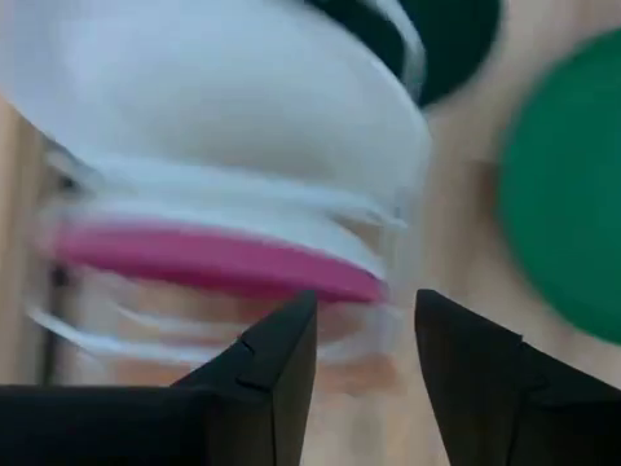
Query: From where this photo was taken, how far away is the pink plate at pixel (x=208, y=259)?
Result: About 17.1 centimetres from the camera.
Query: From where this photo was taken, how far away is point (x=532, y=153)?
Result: About 33.5 centimetres from the camera.
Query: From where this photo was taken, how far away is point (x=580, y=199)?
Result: About 33.4 centimetres from the camera.
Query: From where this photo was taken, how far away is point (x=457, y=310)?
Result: About 8.9 centimetres from the camera.
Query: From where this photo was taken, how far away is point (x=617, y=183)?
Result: About 33.2 centimetres from the camera.
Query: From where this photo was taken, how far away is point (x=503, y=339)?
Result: About 7.3 centimetres from the camera.
